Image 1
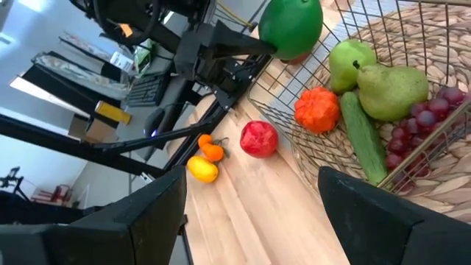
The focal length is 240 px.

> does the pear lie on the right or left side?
Right.
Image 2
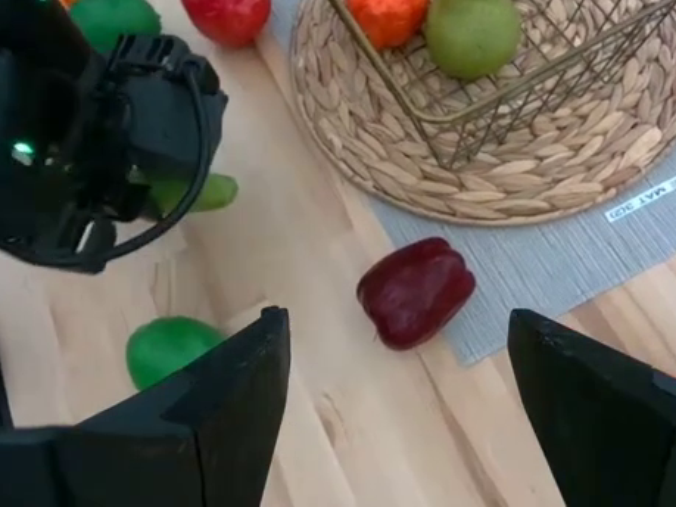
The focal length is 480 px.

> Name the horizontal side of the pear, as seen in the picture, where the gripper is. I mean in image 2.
Left.
